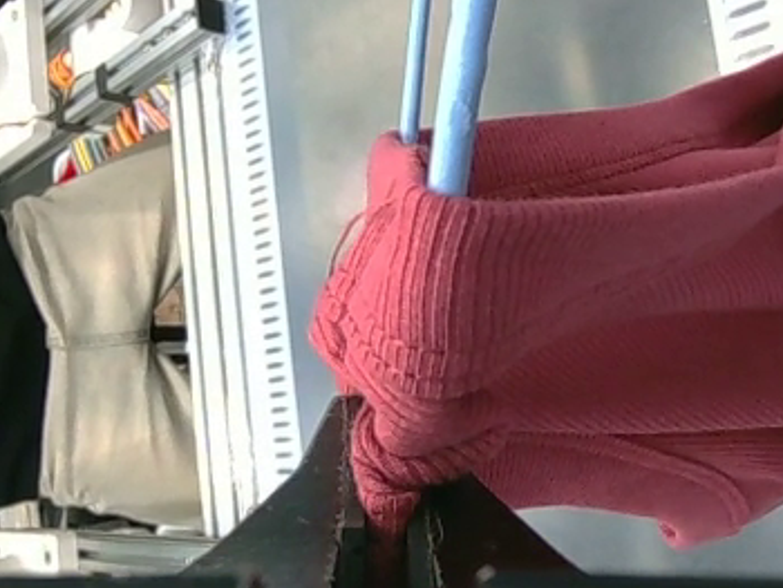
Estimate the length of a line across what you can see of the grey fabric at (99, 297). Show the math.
Real size ≈ 40.1 cm
Edge pixels: (89, 174), (118, 515)
Apparent size = √((118 − 89)² + (515 − 174)²) = 342 px
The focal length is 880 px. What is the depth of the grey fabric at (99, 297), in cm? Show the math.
Depth = focal length × real size / apparent size = 880 × 40.1 / 342 = 103.2 cm
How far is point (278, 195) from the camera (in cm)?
64.5
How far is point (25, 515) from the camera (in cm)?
106.9
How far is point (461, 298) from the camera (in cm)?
9.1
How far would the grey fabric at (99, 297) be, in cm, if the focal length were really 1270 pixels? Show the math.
Depth = focal length × real size / apparent size = 1270 × 40.1 / 342 = 148.9 cm
